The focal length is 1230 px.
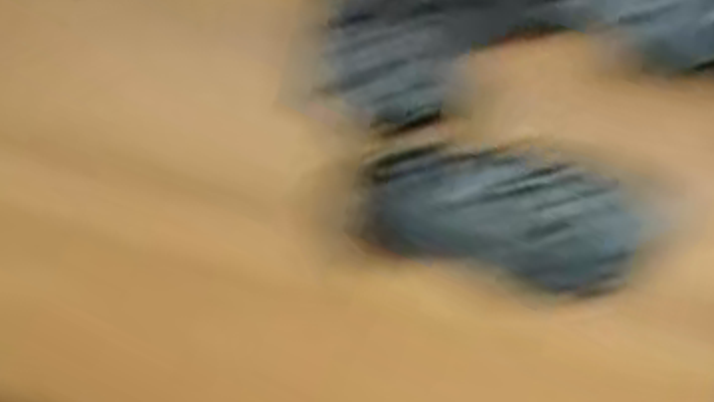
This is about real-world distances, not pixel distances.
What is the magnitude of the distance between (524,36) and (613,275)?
14.1 centimetres

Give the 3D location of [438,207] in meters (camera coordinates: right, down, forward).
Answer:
(0.029, 0.003, 0.444)

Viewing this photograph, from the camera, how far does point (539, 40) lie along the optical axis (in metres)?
0.531

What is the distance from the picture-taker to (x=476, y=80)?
509mm

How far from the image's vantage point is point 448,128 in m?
0.483

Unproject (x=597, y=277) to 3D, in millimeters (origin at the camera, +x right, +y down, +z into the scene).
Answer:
(85, 27, 431)

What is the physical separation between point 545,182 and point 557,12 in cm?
11.2

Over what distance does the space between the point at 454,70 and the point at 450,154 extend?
58 mm

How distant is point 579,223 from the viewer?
447 mm

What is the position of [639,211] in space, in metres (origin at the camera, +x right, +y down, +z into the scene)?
(0.105, 0.004, 0.452)

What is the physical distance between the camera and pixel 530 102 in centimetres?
49.9

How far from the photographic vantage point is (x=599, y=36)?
0.532m

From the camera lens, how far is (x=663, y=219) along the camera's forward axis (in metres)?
0.448

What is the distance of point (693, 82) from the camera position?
1.666 feet

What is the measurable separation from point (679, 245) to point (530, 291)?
60mm

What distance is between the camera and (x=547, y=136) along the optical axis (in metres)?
0.483
